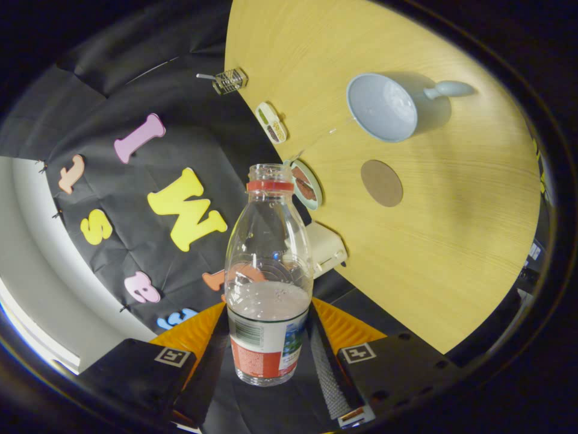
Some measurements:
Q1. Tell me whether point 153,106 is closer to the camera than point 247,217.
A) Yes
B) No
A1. B) No

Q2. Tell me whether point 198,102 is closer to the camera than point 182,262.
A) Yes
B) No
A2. A) Yes

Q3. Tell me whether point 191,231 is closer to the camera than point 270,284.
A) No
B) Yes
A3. A) No

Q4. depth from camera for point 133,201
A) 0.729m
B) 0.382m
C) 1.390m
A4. A) 0.729m

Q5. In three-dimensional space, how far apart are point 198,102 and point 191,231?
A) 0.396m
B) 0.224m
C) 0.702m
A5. C) 0.702m

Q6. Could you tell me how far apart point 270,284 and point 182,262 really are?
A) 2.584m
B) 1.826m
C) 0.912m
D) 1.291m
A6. C) 0.912m

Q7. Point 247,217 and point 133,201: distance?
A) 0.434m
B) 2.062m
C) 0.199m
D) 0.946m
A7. D) 0.946m

